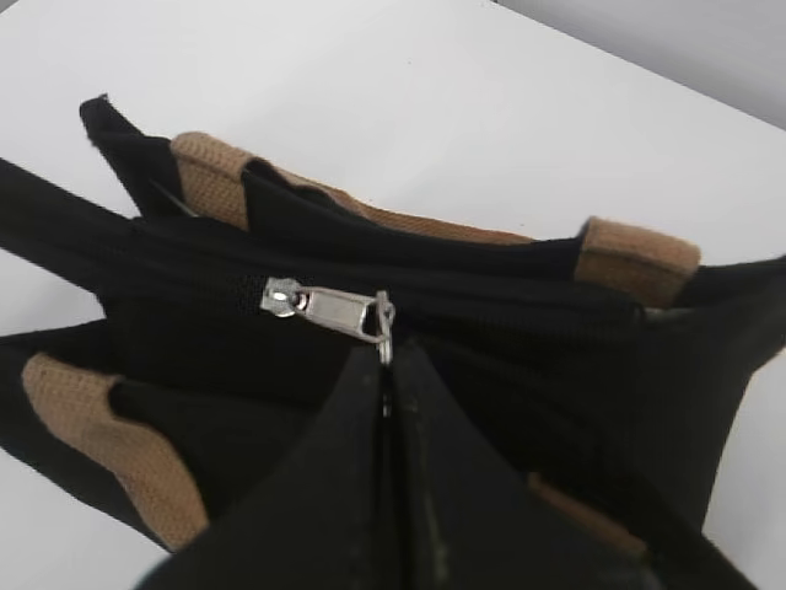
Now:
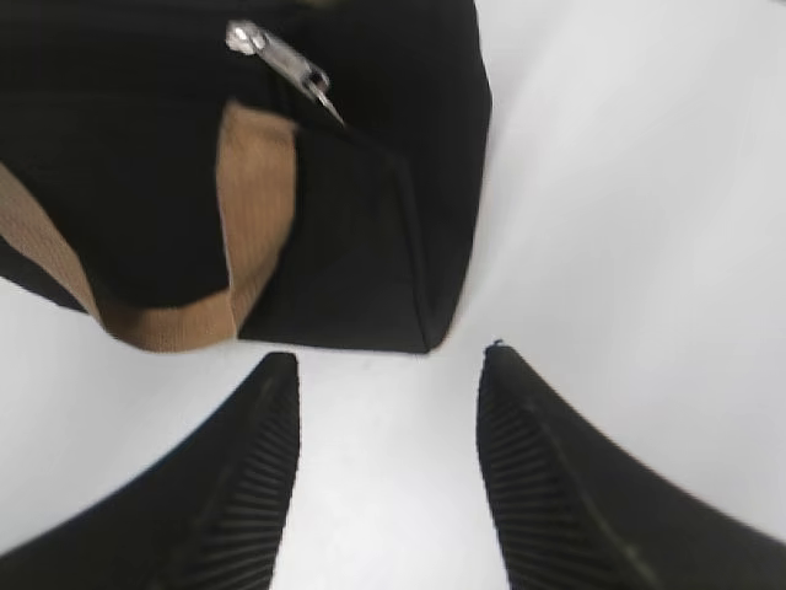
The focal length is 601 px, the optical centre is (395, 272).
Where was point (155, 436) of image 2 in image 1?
out of view
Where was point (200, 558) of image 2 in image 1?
on the gripper
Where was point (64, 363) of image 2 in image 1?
out of view
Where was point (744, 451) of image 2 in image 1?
out of view
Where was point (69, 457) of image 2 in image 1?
out of view
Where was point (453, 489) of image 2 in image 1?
out of view
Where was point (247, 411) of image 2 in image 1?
on the gripper
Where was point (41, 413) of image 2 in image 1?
out of view
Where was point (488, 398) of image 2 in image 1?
on the gripper
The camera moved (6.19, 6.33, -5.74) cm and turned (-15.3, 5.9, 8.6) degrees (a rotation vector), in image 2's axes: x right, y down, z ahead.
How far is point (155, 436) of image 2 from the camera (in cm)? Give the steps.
In image 1: out of view, so can't triangulate
Estimated depth ≈ 34.8 cm
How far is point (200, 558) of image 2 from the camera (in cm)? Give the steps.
In image 1: it moves with the camera, so can't triangulate
Estimated depth ≈ 6.0 cm
